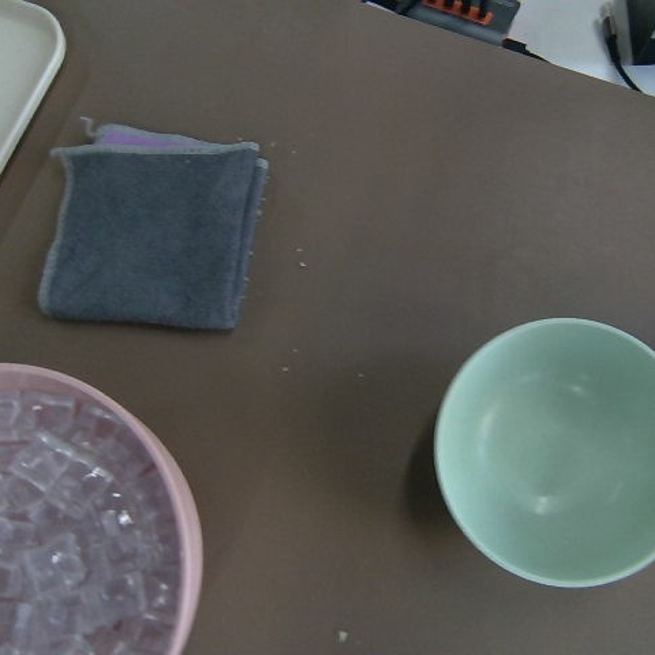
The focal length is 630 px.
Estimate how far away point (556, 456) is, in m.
0.366
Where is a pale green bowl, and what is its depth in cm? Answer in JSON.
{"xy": [569, 453], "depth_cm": 36.6}
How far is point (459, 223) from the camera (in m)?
0.408
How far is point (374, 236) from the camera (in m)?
0.408
